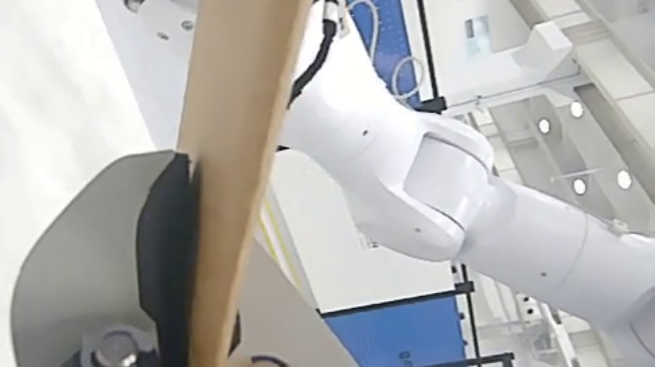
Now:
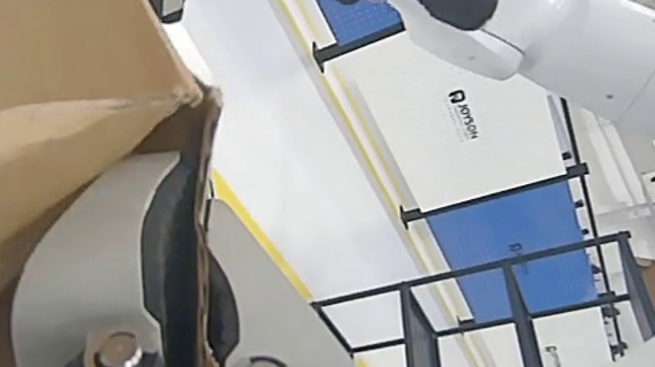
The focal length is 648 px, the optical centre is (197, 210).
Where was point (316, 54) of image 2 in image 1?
hidden
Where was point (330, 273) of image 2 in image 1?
out of view
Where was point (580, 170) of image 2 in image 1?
[467, 287]
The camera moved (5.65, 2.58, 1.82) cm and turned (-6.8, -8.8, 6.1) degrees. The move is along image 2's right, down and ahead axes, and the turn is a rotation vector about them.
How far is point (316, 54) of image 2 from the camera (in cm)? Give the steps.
Same point in image 1: hidden, so can't triangulate
Estimated depth ~ 345.4 cm
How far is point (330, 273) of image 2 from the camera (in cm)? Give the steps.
Same point in image 1: out of view, so can't triangulate
Estimated depth ~ 280.6 cm
